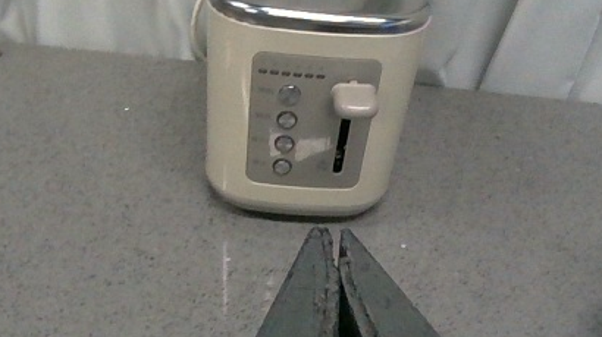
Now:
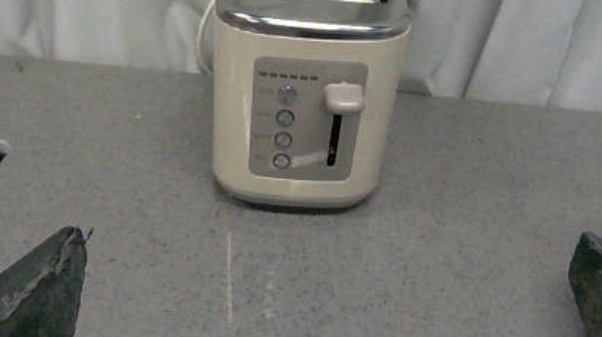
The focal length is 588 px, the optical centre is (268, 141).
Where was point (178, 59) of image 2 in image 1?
[170, 44]
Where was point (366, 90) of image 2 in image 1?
[378, 89]
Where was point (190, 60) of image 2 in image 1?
[183, 46]
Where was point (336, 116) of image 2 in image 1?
[345, 120]
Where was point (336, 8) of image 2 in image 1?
out of view
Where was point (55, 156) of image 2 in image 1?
[34, 153]
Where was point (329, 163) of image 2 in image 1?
[335, 169]
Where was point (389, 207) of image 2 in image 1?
[400, 214]
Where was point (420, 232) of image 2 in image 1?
[434, 243]
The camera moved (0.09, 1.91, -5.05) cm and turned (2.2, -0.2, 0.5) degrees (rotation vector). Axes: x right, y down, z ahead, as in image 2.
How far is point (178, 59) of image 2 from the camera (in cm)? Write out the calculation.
Same point in image 1: (170, 44)
Lens distortion: small
Corrected for the turn = (170, 44) rotated by (-2.2, 0.2, -0.5) degrees = (172, 68)
Shift in y = 68 - 59 = 9 px, too small to triangulate
Estimated depth ≈ 73.8 cm
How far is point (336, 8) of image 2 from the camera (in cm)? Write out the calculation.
Same point in image 1: out of view, so can't triangulate
Estimated depth ≈ 44.0 cm
